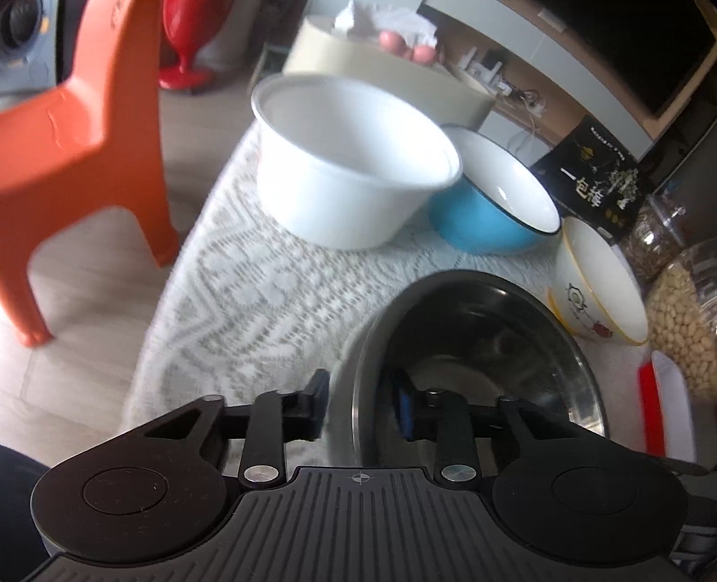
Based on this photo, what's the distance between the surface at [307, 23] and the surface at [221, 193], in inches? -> They're about 8.2 in apart.
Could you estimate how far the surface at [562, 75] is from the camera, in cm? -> Maybe 119.1 cm.
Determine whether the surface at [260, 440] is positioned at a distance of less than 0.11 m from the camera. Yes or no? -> yes
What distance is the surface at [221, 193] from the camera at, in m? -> Roughly 0.258 m.
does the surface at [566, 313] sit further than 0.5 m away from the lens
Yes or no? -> no
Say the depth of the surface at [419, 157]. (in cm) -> I'd estimate 25.0 cm.
